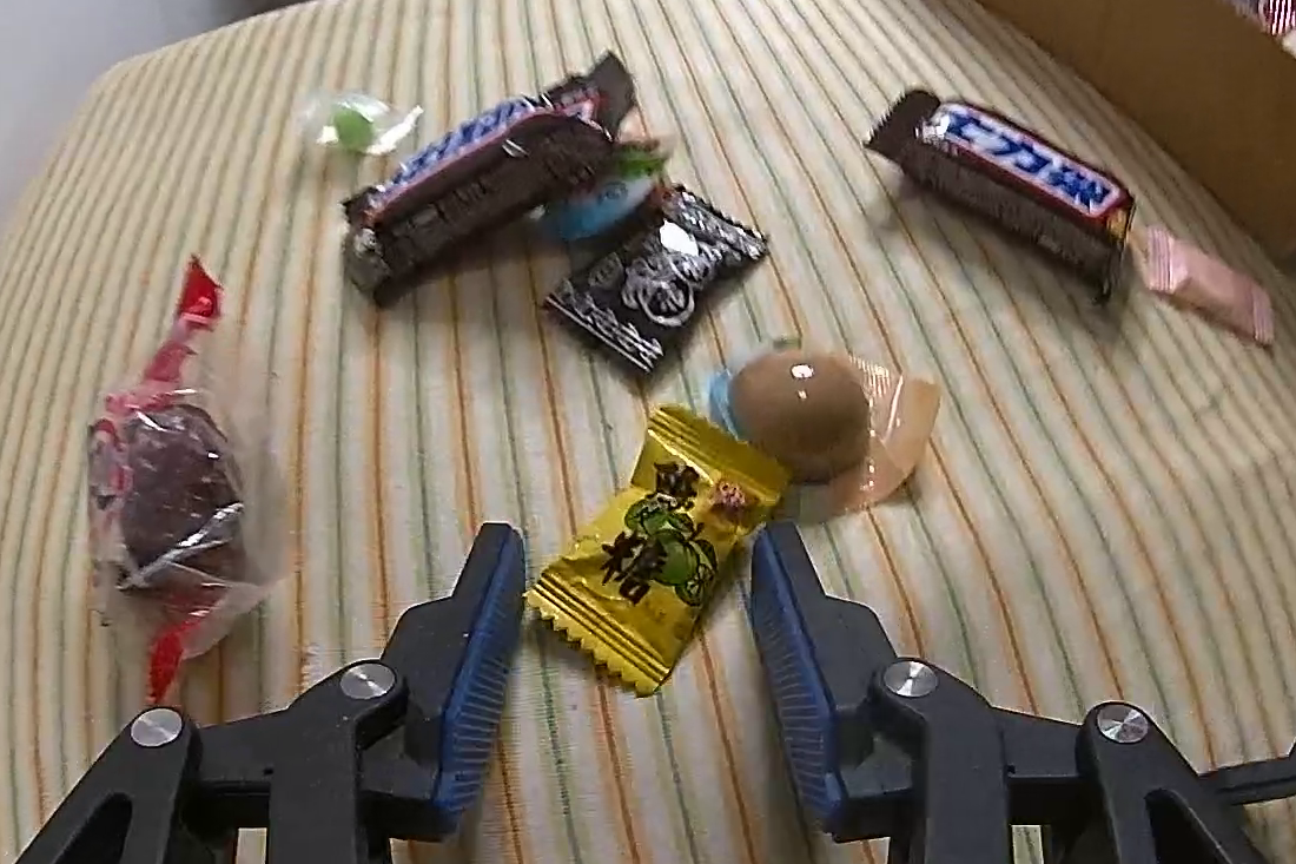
Which way would you flick the yellow candy at column 636, row 575, left or right from the camera's view, to widen its gap to the pink sachet at column 1172, row 268?
A) right
B) left
Answer: B
If the pink sachet at column 1172, row 268 rolls and bumps the yellow candy at column 636, row 575, does the yellow candy at column 636, row 575 get pushed right or left as the camera sees it?
A) right
B) left
Answer: B
If you read the image row by row starting at the bottom edge, which of the yellow candy at column 636, row 575 or the pink sachet at column 1172, row 268 comes up first?
A) the pink sachet
B) the yellow candy
Answer: B
